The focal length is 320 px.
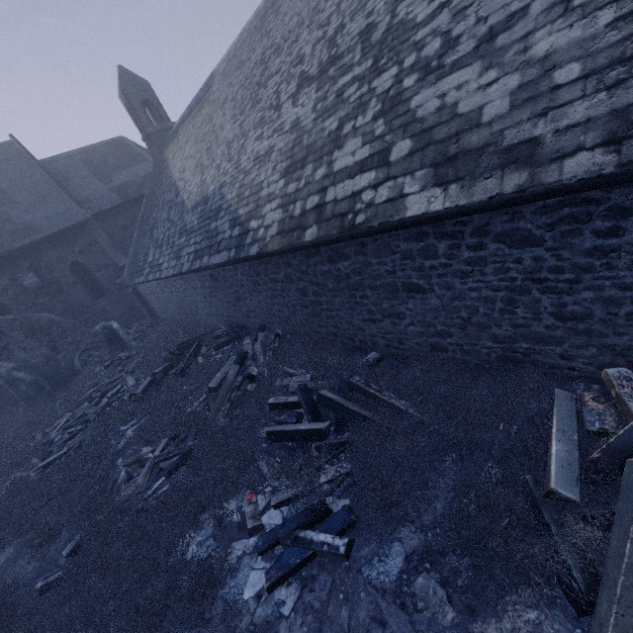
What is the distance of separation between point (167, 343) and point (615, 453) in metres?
13.9

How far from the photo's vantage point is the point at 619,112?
264cm

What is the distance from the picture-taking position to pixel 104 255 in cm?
1988

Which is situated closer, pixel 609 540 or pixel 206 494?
pixel 609 540

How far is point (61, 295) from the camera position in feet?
61.0

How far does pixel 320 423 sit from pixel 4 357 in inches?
643

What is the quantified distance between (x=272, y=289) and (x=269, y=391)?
2613mm

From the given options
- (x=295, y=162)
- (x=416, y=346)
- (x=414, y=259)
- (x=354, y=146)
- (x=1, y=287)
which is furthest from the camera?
(x=1, y=287)

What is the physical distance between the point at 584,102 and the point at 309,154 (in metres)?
4.43

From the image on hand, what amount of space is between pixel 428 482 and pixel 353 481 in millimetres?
938

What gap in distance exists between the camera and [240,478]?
16.9 feet

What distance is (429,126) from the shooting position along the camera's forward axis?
4.12 metres

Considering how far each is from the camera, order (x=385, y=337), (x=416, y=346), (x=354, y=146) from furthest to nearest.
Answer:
(x=385, y=337), (x=416, y=346), (x=354, y=146)

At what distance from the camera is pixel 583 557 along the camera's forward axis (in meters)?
2.59

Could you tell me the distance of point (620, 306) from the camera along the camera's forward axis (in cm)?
329

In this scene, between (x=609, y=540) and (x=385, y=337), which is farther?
(x=385, y=337)

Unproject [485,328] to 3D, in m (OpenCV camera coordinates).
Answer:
(2.42, 0.18, 4.54)

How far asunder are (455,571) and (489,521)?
58cm

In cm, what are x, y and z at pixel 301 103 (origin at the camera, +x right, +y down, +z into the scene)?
(-34, -472, 700)

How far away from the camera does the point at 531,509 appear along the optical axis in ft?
10.2

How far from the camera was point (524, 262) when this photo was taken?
366 centimetres

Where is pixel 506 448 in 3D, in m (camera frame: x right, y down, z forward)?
(2.23, 1.55, 3.71)
